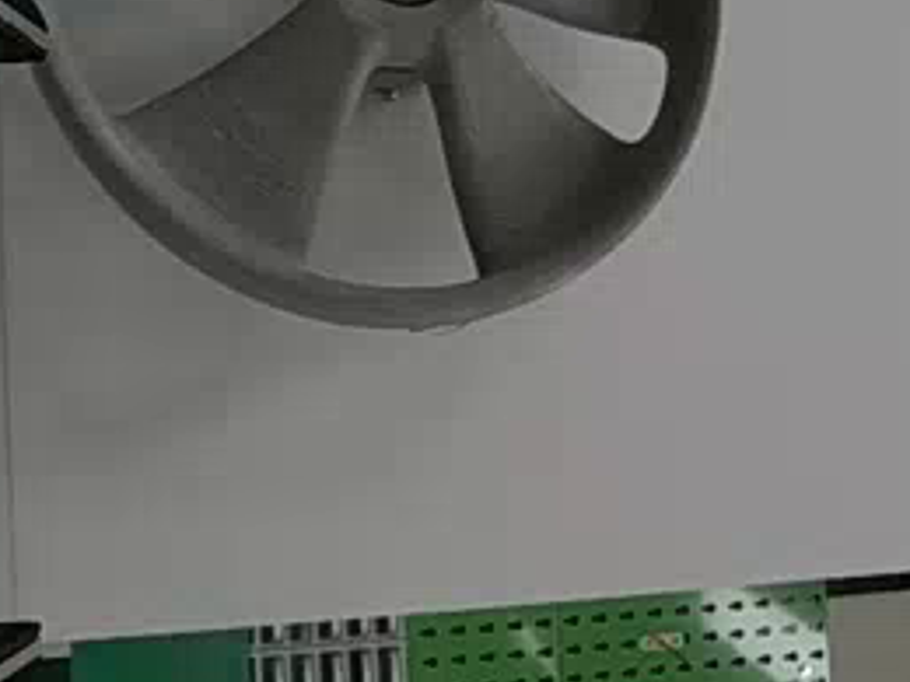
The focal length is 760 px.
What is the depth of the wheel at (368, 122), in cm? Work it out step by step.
Physical span ~ 25.2 cm
Endpoints: (61, 122), (698, 122)
Span in the image = 698 - 61 = 637 px
Distance from the camera = focal length * physical span / span in the image = 760 * 25.2 / 637 = 30.1 cm
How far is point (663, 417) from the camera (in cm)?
41.0
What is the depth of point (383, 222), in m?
0.395
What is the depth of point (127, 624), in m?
0.379
